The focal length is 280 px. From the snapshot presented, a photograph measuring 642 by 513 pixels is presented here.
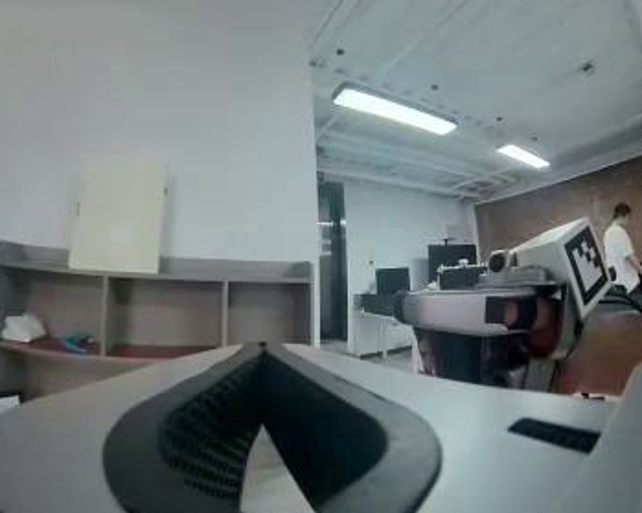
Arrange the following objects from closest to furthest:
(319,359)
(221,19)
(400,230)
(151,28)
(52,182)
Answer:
(319,359), (52,182), (151,28), (221,19), (400,230)

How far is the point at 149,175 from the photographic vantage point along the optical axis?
64.9 centimetres

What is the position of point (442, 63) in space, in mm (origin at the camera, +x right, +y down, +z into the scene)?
(1130, -1587, 2015)

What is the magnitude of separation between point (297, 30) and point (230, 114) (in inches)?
24.84

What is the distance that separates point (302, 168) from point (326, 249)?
10.405 feet

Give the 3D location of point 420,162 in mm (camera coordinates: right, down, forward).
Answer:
(1433, -1265, 3764)

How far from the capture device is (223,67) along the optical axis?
34.07 inches

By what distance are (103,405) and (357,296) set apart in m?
4.341

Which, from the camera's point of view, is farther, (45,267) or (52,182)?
(52,182)

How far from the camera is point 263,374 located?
0.112 m

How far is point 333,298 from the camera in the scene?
4200mm

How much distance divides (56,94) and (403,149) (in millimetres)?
3538

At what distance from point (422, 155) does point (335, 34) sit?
2311 mm

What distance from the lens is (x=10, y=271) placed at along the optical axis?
0.480 metres

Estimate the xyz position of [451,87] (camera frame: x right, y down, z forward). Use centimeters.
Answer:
(135.2, -156.9, 235.9)

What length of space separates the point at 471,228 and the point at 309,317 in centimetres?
603.8

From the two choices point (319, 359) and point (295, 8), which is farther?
point (295, 8)

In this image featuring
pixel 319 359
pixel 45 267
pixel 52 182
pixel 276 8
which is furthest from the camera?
pixel 276 8

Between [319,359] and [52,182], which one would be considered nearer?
[319,359]

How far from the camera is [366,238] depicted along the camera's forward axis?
175.93 inches

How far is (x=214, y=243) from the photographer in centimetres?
83.1

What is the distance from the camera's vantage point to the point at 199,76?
0.819 m

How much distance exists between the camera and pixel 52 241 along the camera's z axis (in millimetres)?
589
